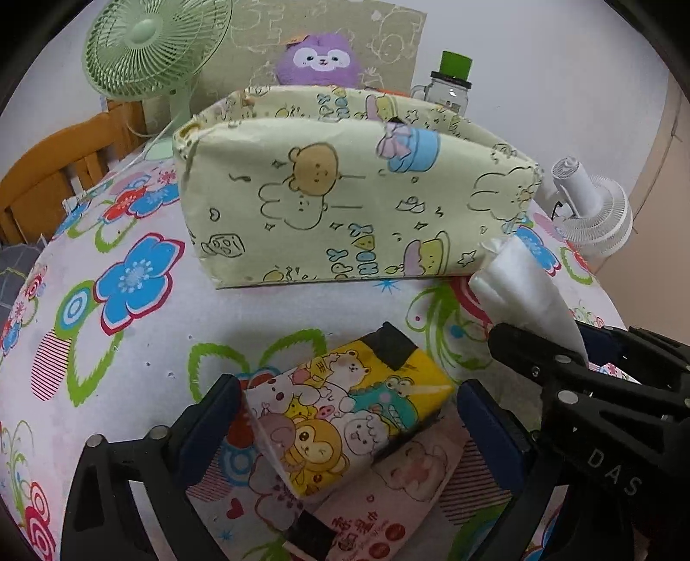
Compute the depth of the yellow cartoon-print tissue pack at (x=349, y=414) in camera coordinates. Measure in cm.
I'd estimate 9.0 centimeters.
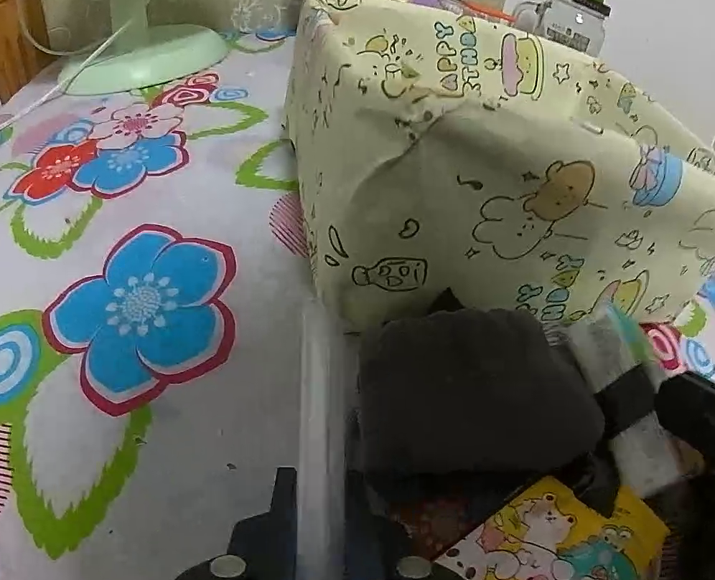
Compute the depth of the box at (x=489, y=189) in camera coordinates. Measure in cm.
I'd estimate 11.8 centimeters.
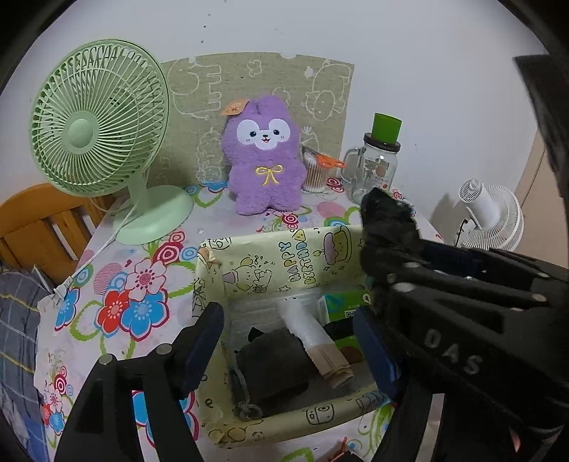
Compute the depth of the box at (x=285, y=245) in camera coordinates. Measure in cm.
I'd estimate 20.1 centimeters.
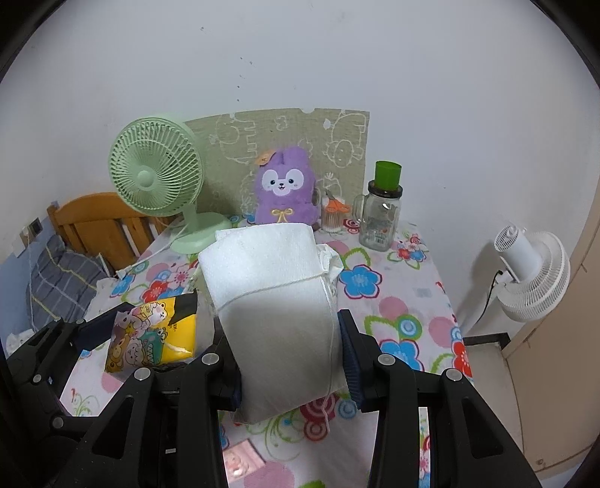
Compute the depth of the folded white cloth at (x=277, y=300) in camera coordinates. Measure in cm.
I'd estimate 9.1 centimeters.
